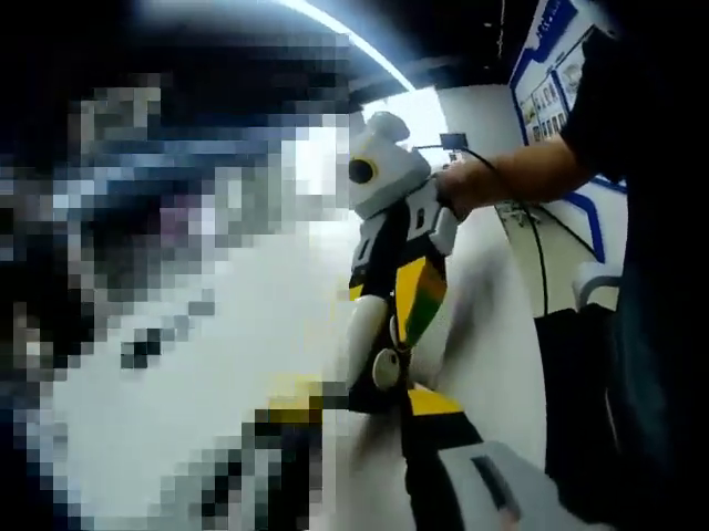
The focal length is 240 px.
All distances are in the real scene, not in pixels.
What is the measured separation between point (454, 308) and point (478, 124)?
458.1 centimetres

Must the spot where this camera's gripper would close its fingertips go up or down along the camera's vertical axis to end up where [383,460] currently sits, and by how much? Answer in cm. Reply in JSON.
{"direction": "down", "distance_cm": 4.6}

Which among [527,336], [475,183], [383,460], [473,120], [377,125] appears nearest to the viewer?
[383,460]

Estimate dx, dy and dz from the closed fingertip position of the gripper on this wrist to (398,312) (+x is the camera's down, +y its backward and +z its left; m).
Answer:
(-0.031, -0.001, -0.023)

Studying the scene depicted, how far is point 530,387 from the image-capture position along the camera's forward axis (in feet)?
0.338

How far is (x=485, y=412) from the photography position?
10.3 cm

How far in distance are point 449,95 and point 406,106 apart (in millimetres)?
873

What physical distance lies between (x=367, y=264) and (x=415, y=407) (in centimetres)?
11.8

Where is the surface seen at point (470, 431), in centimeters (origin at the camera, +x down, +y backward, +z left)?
(5.3, -6.1, -3.8)

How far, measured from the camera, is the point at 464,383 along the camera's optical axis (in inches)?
5.00

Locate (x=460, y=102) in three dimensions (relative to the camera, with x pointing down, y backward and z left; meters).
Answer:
(-3.192, -3.095, -1.816)

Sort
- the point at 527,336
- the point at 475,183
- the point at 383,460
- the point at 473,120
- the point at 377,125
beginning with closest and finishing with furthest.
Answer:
the point at 383,460 → the point at 527,336 → the point at 377,125 → the point at 475,183 → the point at 473,120

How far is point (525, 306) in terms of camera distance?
168mm

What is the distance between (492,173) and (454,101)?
4.508m

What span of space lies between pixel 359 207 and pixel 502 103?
476.7 cm

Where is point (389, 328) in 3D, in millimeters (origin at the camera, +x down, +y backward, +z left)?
(28, -125, -16)

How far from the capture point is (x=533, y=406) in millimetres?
91

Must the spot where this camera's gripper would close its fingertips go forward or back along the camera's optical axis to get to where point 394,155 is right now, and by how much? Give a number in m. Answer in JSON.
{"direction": "forward", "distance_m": 0.045}

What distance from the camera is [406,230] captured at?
0.668 feet

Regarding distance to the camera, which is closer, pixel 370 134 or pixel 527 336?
pixel 527 336

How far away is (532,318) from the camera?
0.154 m

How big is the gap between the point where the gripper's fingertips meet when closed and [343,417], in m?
0.038

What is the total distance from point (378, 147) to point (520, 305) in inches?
7.17

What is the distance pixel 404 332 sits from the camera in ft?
0.378

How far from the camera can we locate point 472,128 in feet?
10.751

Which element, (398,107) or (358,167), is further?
(398,107)

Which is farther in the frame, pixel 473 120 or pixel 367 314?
pixel 473 120
